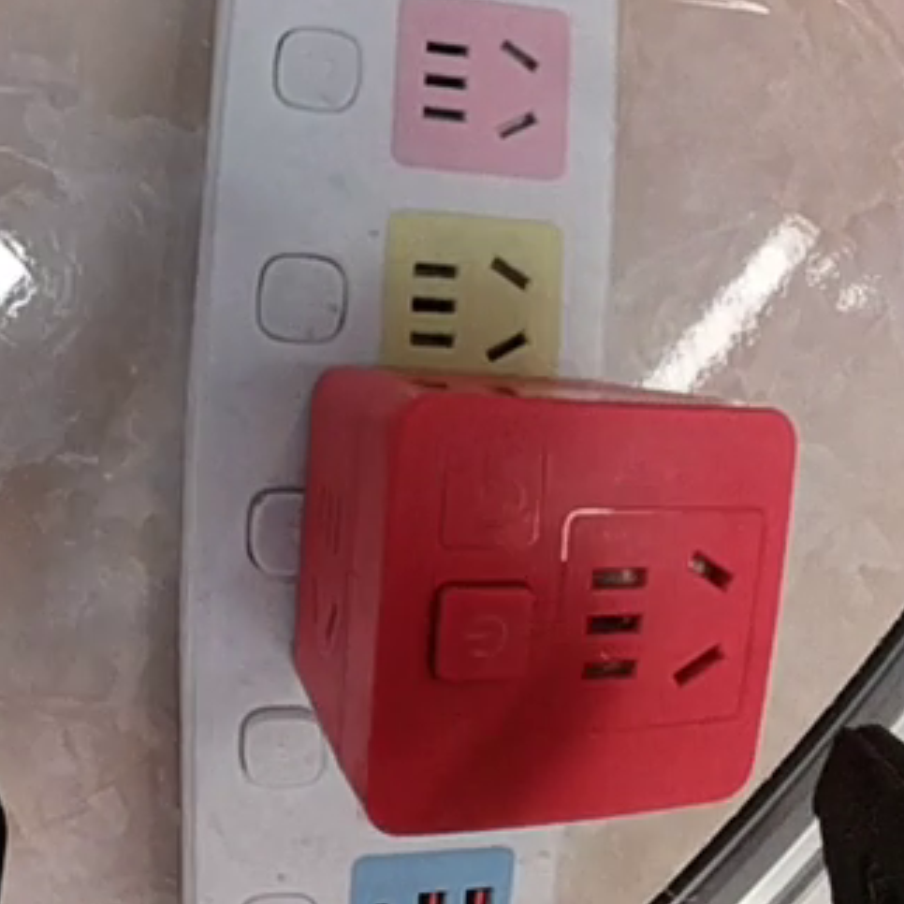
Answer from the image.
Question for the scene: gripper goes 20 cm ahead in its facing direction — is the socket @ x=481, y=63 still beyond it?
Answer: No.
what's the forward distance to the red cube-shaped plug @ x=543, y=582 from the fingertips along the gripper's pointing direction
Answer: ~3.1 cm.
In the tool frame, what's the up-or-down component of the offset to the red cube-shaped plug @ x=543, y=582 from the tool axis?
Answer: Up: 0.3 cm.
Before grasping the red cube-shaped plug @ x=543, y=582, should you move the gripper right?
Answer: Yes.
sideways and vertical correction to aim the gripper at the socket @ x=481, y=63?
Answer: Right: 1.6 cm / up: 4.9 cm.
